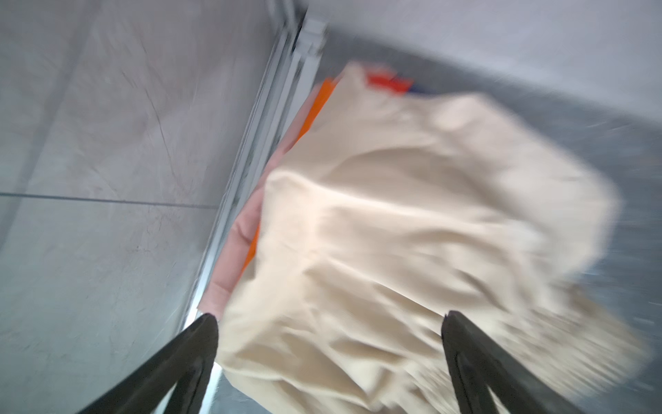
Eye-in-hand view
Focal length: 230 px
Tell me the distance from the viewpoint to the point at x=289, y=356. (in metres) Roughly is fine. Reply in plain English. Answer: The point at x=289, y=356 sits about 0.20 meters away.
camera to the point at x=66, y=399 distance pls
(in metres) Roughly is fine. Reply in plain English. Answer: Roughly 0.20 meters from the viewpoint.
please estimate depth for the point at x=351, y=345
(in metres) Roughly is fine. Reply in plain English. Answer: The point at x=351, y=345 sits about 0.19 meters away.
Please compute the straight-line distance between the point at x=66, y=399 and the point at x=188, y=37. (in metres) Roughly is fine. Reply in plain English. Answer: Roughly 0.31 meters in a straight line.
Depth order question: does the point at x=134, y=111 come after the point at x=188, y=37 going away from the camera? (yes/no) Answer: No.
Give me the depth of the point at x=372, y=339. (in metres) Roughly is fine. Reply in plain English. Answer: 0.19 meters.
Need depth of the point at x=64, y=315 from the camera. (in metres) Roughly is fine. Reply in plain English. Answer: 0.17 meters.
